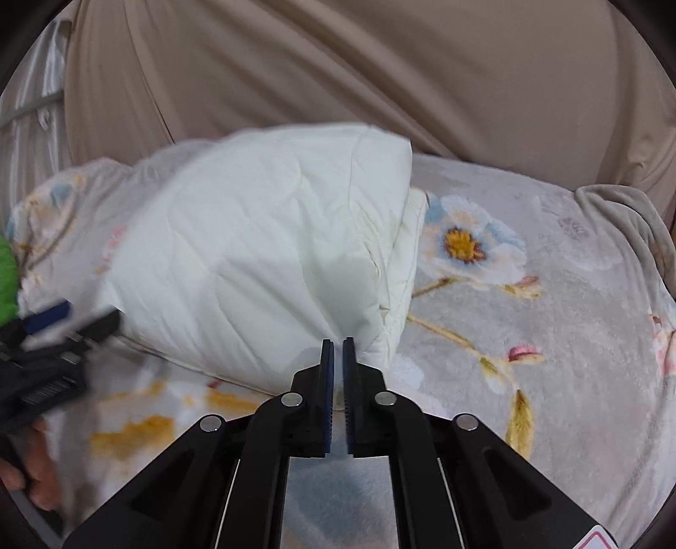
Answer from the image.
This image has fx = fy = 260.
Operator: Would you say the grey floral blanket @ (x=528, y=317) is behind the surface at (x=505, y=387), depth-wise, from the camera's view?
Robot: yes
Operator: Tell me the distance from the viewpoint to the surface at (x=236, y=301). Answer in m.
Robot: approx. 0.12 meters
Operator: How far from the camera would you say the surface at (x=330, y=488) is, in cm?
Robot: approx. 12 centimeters
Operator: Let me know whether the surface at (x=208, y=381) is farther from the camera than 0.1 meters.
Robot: yes
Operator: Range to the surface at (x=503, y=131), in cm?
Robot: approx. 34 centimeters
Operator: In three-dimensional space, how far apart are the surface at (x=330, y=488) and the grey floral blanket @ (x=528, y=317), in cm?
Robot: approx. 23 centimeters
